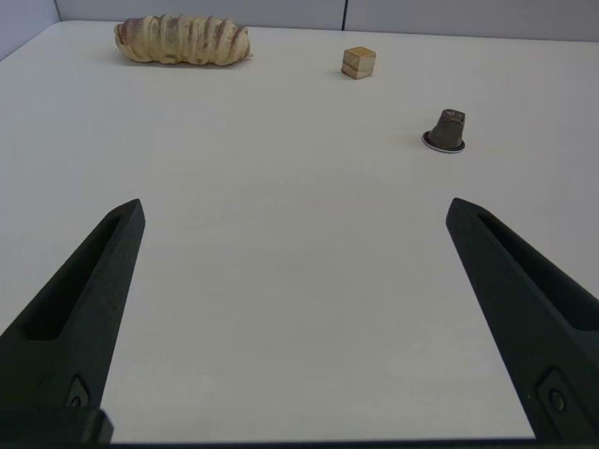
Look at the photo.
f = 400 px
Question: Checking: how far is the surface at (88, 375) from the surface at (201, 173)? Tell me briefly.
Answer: Straight line: 27.7 cm.

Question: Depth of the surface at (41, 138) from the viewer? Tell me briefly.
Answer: It's 37.2 cm away.

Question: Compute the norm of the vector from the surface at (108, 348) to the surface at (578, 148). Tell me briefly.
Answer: roughly 45.6 cm

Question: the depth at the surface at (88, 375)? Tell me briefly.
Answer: Estimated at 8.3 cm.

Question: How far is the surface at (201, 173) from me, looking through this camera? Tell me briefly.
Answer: Maybe 34.6 cm.

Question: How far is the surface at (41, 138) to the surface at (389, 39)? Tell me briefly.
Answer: I get 50.7 cm.

